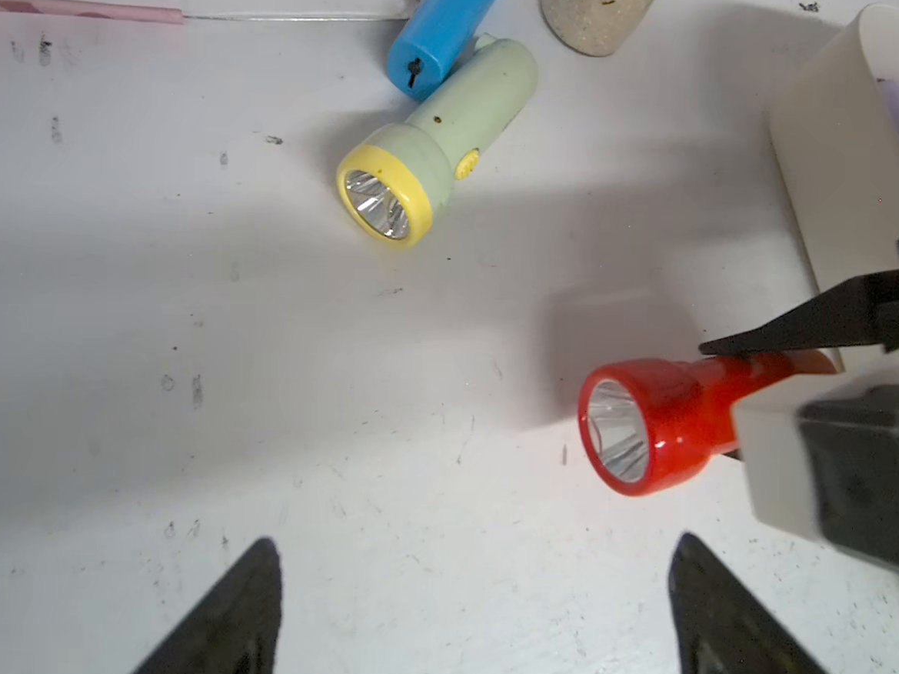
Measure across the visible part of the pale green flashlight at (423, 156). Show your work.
Physical span ≈ 11.9 cm
Edge pixels: (358, 222), (529, 51)
Span in pixels = √((529 − 358)² + (222 − 51)²) = 242 px
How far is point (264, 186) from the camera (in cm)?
23.3
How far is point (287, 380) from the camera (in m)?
0.21
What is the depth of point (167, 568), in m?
0.18
